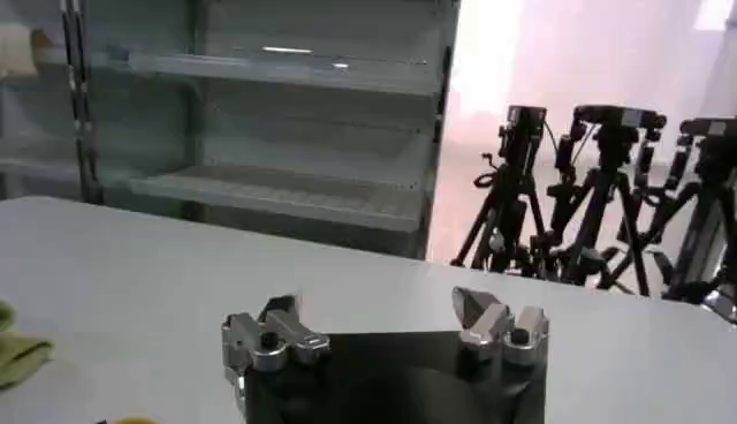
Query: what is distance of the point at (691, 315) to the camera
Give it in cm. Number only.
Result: 51.6
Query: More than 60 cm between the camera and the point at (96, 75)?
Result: yes
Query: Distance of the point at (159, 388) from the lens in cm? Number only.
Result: 30.0
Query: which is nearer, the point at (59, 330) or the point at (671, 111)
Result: point at (59, 330)
